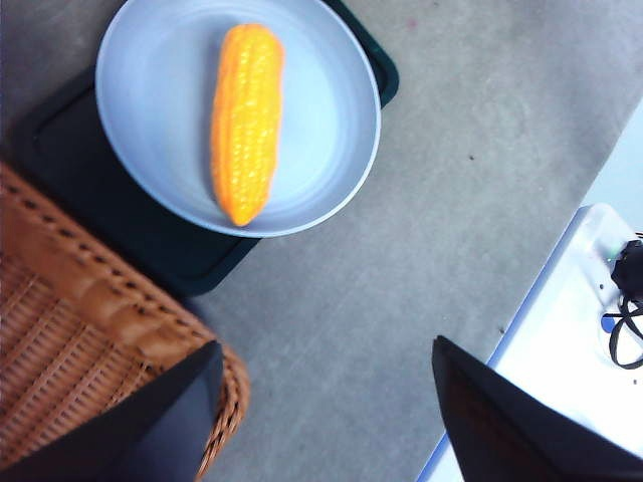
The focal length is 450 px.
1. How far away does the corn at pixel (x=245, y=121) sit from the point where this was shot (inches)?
Approximately 12.0 inches.
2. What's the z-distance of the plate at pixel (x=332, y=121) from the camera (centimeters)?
The depth is 37.4 centimeters.
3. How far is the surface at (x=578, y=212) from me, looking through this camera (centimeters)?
It's about 47.7 centimeters away.
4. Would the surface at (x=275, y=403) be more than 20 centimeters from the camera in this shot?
Yes
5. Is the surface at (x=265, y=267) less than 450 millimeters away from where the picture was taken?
Yes
